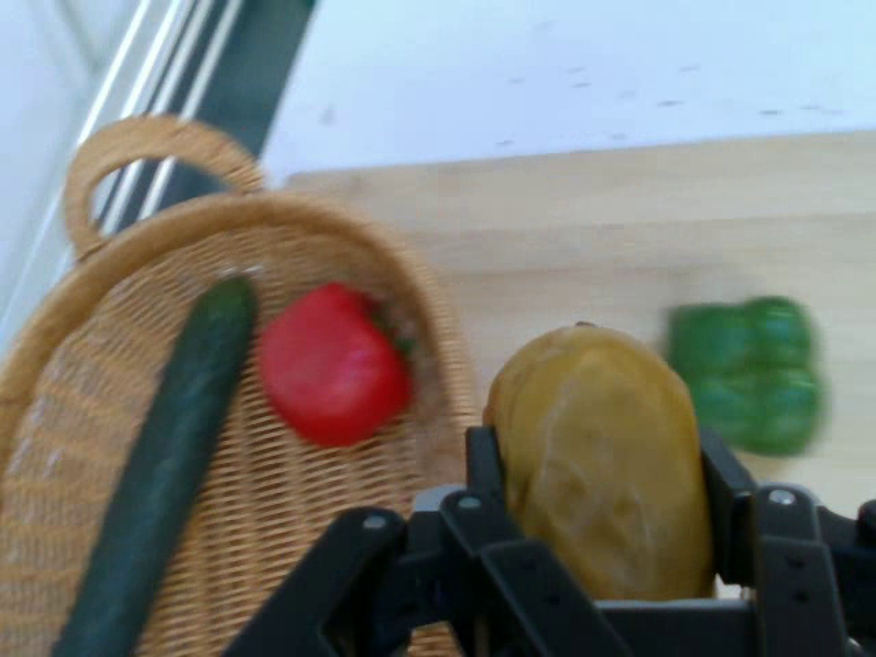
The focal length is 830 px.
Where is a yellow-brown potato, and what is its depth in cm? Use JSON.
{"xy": [602, 460], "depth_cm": 15.9}
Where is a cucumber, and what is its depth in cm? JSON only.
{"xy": [158, 471], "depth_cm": 40.2}
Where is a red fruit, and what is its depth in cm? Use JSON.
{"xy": [333, 363], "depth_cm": 36.8}
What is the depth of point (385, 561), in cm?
12.8
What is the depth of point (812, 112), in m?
0.433
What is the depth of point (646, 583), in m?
0.148
